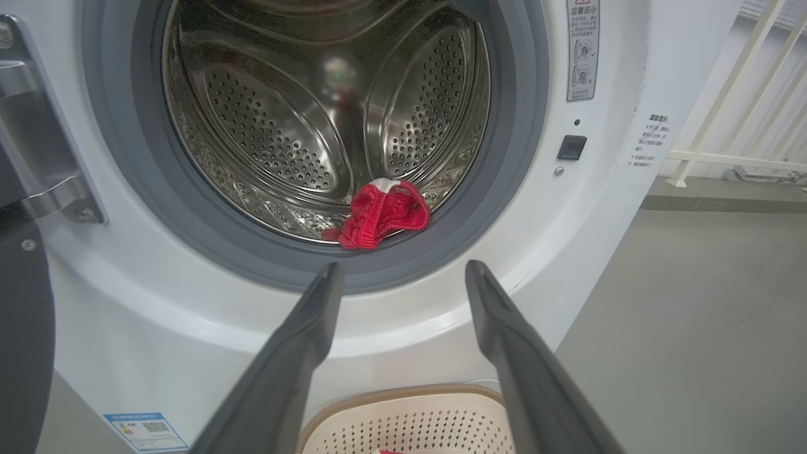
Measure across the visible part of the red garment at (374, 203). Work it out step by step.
Physical size ≈ 6.4 cm
Opposite edges: (367, 183), (387, 235)
Apparent size = sqrt((387 - 367)^2 + (235 - 183)^2) = 56 px
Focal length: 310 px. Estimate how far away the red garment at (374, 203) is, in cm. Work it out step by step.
Depth = focal length * physical size / apparent size = 310 * 6.4 / 56 = 35.4 cm
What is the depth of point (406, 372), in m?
0.39
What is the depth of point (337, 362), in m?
0.35
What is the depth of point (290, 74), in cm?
50.4
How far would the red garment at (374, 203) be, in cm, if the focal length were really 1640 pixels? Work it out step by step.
Depth = focal length * physical size / apparent size = 1640 * 6.4 / 56 = 187.4 cm
